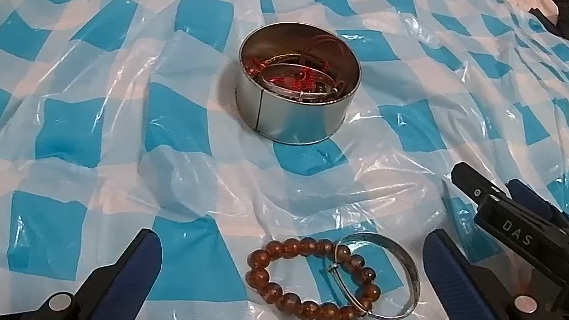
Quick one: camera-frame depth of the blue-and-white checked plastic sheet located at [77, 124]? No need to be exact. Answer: Looks like 22 cm.
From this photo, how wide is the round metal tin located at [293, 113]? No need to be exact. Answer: Best guess: 9 cm.
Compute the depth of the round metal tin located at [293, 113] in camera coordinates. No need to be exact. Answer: Around 24 cm.
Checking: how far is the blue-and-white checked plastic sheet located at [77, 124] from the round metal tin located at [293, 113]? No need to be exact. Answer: They're about 17 cm apart.
